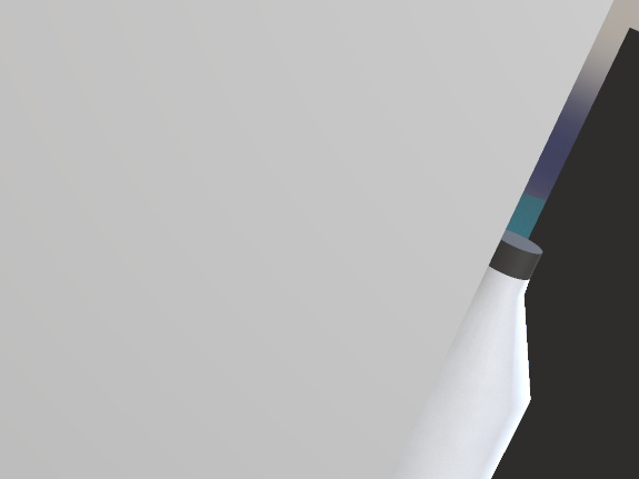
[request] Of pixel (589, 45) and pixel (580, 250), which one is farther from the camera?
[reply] Pixel (580, 250) is the farther one.
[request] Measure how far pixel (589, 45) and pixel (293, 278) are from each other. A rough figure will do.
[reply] I get 6 inches.
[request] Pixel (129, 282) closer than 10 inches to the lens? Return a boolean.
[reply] False
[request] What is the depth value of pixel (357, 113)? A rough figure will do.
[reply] About 17 inches.
